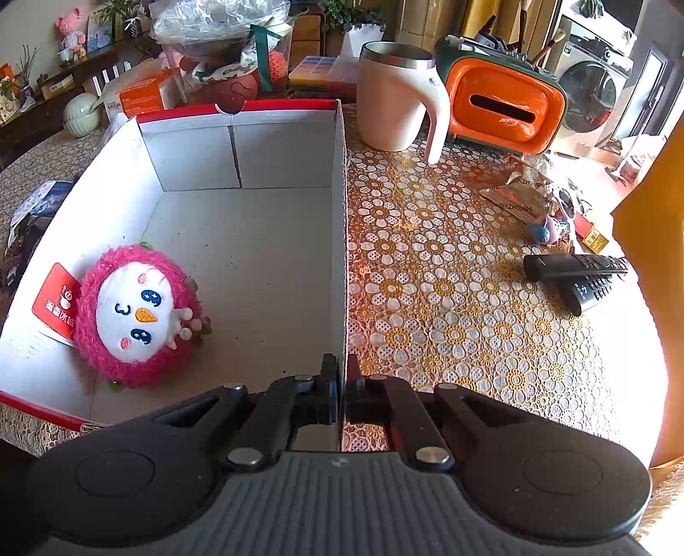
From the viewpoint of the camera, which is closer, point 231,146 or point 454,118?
point 231,146

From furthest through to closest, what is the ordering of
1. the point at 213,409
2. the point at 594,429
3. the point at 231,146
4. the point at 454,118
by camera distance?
the point at 454,118 → the point at 231,146 → the point at 594,429 → the point at 213,409

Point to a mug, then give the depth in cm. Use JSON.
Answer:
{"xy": [393, 99], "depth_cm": 32.9}

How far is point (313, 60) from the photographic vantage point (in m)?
0.503

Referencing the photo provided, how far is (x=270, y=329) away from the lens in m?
0.247

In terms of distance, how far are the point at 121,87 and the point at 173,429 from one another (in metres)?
0.610

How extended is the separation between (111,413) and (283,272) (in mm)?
186

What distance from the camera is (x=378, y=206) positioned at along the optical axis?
340 mm

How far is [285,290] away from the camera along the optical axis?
266 mm

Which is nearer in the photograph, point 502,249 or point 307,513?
point 307,513

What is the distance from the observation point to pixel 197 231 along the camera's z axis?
0.299m

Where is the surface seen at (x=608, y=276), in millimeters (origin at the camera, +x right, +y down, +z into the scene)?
(321, -15, 291)

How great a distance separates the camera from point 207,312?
25.1 centimetres

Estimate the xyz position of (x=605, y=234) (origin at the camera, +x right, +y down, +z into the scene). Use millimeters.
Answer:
(379, -79, 345)

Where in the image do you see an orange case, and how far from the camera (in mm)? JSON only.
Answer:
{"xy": [504, 102], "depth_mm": 359}

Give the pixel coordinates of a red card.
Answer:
(56, 300)

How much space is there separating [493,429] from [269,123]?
286 mm

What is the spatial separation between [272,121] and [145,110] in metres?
0.353

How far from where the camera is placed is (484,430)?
63mm

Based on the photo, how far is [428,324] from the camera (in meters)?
0.259
